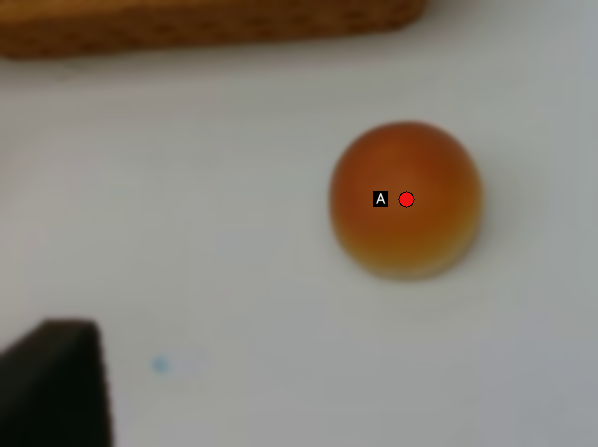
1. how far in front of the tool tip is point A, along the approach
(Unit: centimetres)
27.0 cm ahead.
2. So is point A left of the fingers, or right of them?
Point A? left.
